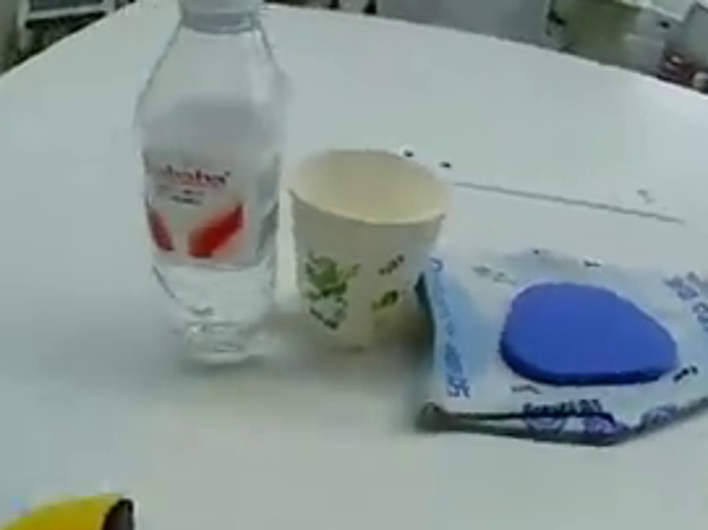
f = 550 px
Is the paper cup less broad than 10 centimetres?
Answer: yes
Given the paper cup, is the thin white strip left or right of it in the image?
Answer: right
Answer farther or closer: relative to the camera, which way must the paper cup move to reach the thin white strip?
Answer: farther
